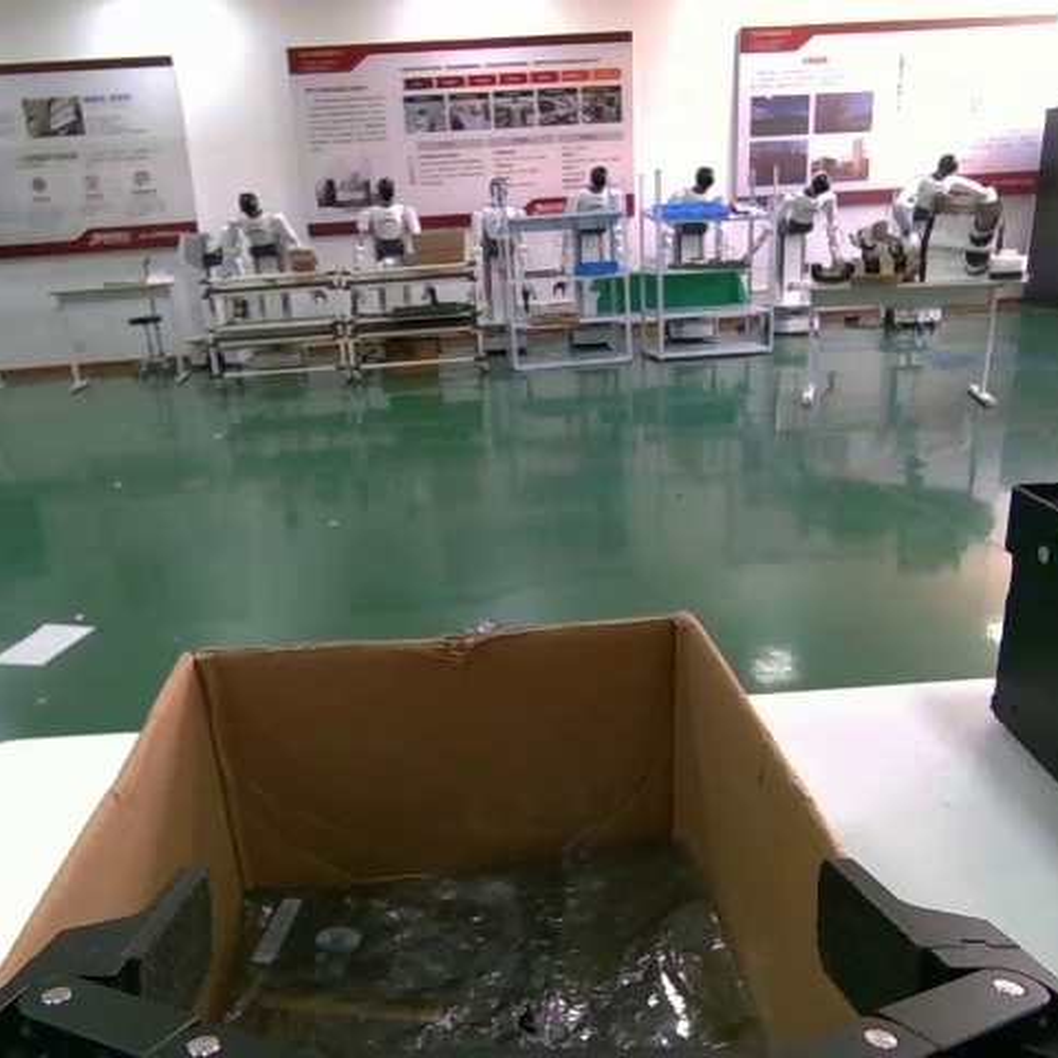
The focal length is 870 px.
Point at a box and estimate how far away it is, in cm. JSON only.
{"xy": [450, 739], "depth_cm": 42.6}
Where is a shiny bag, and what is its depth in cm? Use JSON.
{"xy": [514, 959], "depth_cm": 38.2}
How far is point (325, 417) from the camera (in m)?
5.204
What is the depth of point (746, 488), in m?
3.567
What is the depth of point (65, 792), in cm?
55.7
